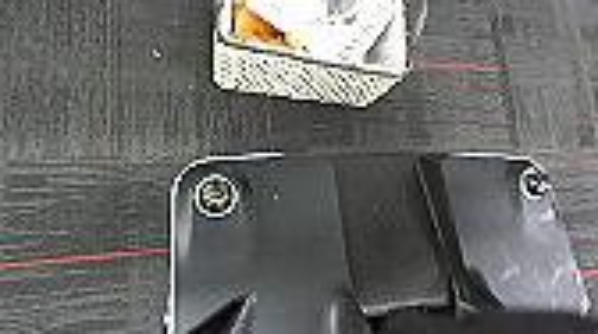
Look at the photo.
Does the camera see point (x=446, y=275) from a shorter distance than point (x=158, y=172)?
yes
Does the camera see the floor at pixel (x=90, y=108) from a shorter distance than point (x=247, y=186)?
no
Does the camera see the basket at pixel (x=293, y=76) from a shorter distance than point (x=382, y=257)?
no
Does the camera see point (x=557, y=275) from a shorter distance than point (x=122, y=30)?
yes
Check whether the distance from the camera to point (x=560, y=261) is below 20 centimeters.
no
